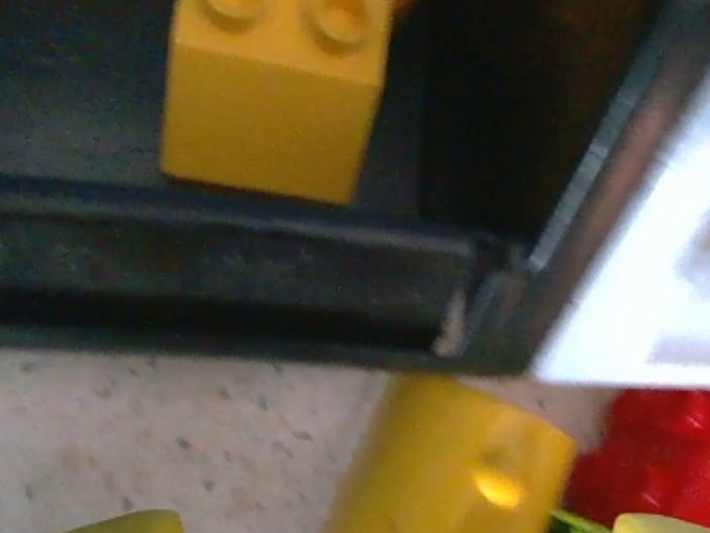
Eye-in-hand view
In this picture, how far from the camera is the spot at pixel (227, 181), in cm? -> 11.9
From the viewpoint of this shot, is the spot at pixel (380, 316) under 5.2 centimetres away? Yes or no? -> no
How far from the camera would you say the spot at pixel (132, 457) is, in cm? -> 12.5
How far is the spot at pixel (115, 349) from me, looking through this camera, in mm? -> 99
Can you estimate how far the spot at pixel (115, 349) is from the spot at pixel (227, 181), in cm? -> 3.5
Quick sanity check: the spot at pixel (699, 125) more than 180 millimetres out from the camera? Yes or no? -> no
